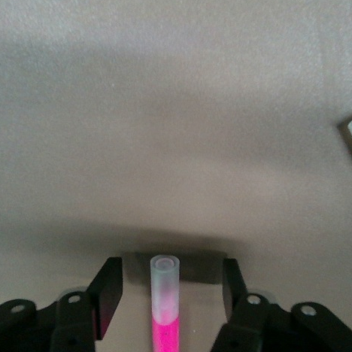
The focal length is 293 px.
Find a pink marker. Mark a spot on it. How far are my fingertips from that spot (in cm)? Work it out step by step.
Where the fingertips would meet: pixel (171, 284), depth ~ 16.4 cm
Pink marker: pixel (163, 322), depth ~ 16.4 cm
Forward = object depth - fingertip depth = 16.4 - 16.4 = 0.0 cm
Right of the fingertips ~ -0.5 cm
Down from the fingertips ~ 2.1 cm
Total distance = sqrt(forward**2 + right**2 + down**2) = sqrt(0.0**2 + (-0.5)**2 + 2.1**2) = 2.2 cm
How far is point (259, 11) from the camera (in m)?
0.117
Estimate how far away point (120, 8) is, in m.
0.120
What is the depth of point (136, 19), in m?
0.121
